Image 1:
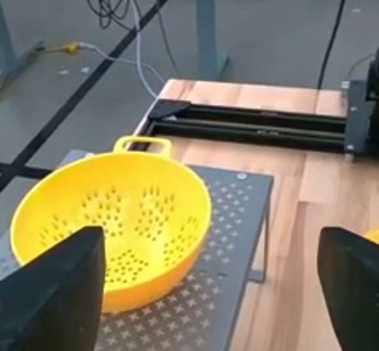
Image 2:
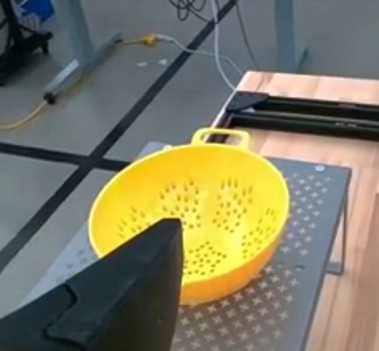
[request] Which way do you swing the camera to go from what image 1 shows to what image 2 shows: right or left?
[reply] Left
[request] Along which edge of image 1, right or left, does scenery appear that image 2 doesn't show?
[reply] Right
